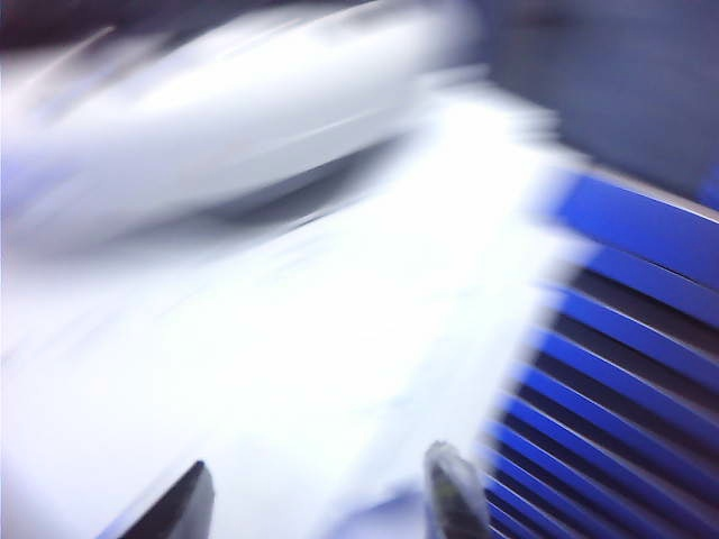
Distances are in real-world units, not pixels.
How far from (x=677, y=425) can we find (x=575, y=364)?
84mm

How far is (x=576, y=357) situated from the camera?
429mm

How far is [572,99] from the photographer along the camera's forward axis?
36.4cm

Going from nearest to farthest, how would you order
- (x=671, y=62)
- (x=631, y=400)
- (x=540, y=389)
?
(x=671, y=62), (x=631, y=400), (x=540, y=389)

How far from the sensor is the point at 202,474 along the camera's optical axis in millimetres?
94

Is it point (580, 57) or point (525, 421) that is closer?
point (580, 57)

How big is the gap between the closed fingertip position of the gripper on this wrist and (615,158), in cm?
34.9

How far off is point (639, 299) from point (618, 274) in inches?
0.98

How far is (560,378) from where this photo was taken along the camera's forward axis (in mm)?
449

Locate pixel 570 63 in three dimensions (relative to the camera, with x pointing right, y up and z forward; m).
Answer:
(0.141, 0.141, 0.355)

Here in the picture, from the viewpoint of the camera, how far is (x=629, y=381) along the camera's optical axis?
16.04 inches

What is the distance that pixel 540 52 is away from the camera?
364 millimetres

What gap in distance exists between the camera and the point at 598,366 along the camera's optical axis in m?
0.421

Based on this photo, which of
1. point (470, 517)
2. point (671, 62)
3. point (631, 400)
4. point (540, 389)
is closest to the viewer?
point (470, 517)

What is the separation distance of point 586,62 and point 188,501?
36.7 cm

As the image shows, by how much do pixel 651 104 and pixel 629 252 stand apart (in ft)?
0.332

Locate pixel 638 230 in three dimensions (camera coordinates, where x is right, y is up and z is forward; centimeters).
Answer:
(19.1, 2.6, 35.9)

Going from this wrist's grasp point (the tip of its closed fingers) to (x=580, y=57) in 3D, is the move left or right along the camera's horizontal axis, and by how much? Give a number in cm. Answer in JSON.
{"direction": "right", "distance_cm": 15.5}

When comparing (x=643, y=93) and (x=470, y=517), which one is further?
(x=643, y=93)

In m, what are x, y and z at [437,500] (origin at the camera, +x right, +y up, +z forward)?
(0.012, -0.040, 0.088)

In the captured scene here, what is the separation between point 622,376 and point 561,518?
198 millimetres

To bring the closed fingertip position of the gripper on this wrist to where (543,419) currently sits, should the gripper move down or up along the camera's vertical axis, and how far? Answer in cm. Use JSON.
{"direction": "down", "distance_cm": 10.5}

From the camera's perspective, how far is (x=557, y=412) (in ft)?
1.530

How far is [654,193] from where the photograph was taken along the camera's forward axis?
0.349 metres

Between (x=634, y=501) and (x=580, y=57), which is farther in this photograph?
(x=634, y=501)

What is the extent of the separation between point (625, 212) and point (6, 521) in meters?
0.385

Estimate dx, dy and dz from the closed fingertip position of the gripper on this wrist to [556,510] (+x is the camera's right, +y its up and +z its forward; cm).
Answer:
(20.1, -20.8, 42.3)
